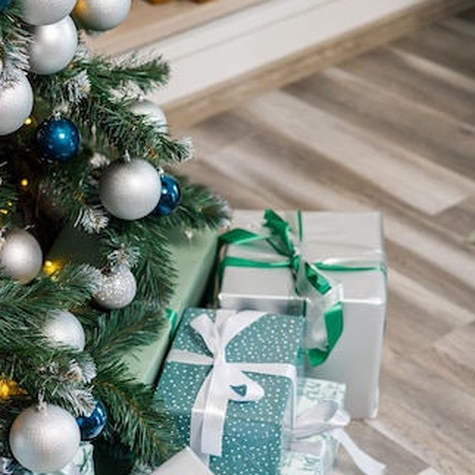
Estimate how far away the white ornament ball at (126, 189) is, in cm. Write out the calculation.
Edge pixels: (98, 189), (161, 189)
Real size ≈ 8.2 cm
Apparent size = 161 - 98 = 63 px
Focal length ≈ 1060 px
Depth = focal length * real size / apparent size = 1060 * 8.2 / 63 = 138.0 cm
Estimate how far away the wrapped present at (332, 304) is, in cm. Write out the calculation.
Edge pixels: (351, 212), (352, 418)
Real size ≈ 32.7 cm
Apparent size = sqrt((352 - 351)^2 + (418 - 212)^2) = 206 px
Depth = focal length * real size / apparent size = 1060 * 32.7 / 206 = 168.3 cm
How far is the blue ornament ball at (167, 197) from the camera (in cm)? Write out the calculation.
Edge pixels: (171, 175), (164, 216)
Real size ≈ 5.9 cm
Apparent size = sqrt((171 - 164)^2 + (216 - 175)^2) = 42 px
Depth = focal length * real size / apparent size = 1060 * 5.9 / 42 = 148.9 cm
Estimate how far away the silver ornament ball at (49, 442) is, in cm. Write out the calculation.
Edge pixels: (8, 439), (81, 439)
Real size ≈ 8.5 cm
Apparent size = 81 - 8 = 73 px
Depth = focal length * real size / apparent size = 1060 * 8.5 / 73 = 123.4 cm
